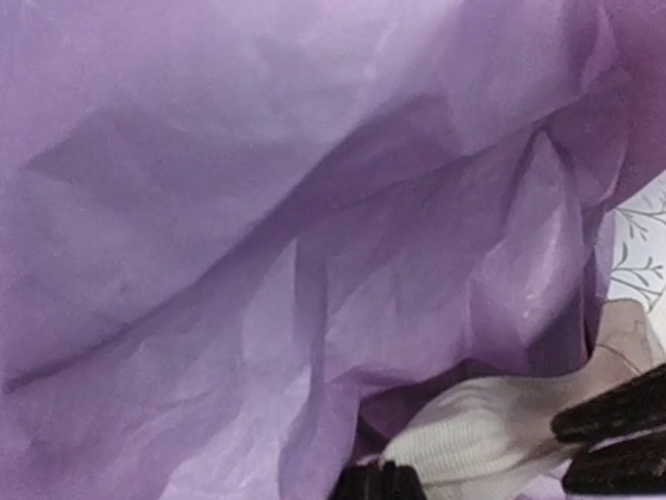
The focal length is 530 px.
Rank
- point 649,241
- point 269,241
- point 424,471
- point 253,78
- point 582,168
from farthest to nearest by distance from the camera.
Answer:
point 649,241 > point 582,168 > point 424,471 > point 269,241 > point 253,78

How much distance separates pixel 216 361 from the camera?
0.068m

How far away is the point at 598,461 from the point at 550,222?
0.173 ft

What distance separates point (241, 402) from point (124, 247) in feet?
0.103

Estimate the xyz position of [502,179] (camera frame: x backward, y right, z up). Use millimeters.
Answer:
(-109, 36, 15)

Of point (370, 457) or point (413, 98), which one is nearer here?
point (413, 98)

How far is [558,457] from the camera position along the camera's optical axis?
3.94 inches

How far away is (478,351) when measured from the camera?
0.389 feet

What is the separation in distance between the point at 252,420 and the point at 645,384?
0.220ft

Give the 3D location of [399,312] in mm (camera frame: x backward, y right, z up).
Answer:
(-101, 13, -12)

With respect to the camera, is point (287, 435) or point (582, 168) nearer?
point (287, 435)

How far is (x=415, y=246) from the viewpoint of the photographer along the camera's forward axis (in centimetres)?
10.0

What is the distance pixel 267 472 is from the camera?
0.236ft

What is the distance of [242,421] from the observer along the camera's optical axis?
0.234ft

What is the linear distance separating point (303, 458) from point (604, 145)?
105mm

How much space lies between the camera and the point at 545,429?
10.5cm

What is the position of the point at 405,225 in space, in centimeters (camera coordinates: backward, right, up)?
(-9.7, 1.3, 0.4)

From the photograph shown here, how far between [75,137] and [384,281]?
2.51 inches

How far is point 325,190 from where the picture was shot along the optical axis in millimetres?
66

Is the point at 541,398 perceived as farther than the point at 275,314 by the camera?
Yes

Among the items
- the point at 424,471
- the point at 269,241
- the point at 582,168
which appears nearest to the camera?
the point at 269,241

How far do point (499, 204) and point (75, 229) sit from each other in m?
0.089

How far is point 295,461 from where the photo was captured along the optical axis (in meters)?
0.076
